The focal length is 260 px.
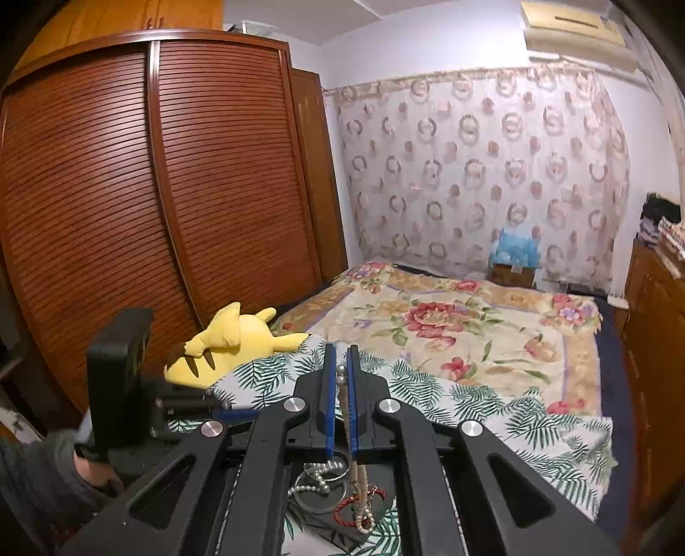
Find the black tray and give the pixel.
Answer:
(343,530)

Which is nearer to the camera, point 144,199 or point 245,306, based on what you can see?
point 144,199

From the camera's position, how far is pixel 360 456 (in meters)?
0.069

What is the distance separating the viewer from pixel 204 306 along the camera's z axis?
3.170 ft

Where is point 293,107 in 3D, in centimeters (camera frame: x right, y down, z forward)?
(-24.5, -93.3, 111.3)

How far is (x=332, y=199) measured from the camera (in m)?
2.263

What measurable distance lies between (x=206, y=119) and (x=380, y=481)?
48.00 inches

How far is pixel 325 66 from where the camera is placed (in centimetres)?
177.7

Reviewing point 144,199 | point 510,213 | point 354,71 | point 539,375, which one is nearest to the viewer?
point 539,375

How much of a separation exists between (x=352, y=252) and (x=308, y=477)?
7.773 ft

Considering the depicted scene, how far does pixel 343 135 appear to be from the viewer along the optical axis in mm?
2026

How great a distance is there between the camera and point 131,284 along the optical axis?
2.405 feet

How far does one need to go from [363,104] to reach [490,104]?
3.350 feet

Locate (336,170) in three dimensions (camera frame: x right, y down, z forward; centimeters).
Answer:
(-3.9, -107.7, 224.3)

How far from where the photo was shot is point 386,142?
6.053 ft

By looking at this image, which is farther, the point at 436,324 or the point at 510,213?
the point at 510,213

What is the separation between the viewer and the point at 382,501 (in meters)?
0.240

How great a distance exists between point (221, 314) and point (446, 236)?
1719mm
